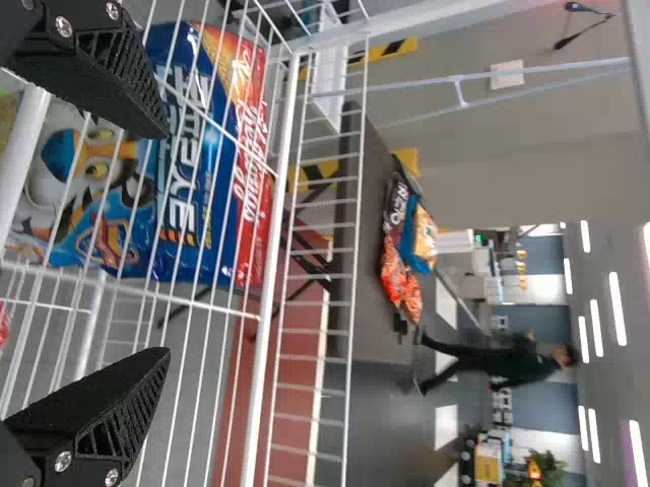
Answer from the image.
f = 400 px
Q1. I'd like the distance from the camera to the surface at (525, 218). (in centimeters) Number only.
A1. 207.3

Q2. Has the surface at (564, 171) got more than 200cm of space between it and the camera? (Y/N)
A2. N

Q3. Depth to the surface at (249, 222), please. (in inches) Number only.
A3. 16.8

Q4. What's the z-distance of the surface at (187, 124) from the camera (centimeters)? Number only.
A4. 39.4

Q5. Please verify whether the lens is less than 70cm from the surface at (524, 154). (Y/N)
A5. N

